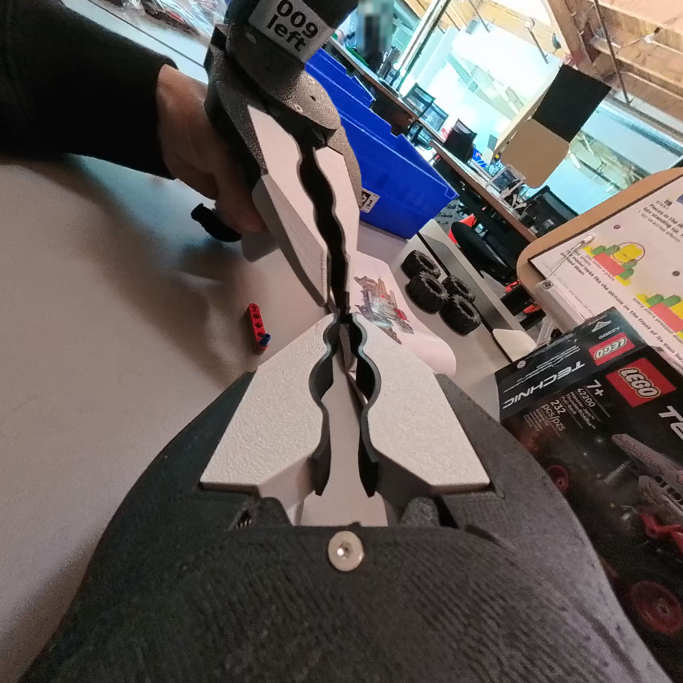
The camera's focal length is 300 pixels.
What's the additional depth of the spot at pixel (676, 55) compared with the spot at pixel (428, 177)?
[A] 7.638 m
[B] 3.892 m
B
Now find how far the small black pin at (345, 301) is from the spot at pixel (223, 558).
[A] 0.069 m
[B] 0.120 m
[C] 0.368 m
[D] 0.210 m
B
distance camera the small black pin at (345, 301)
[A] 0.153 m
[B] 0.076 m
A
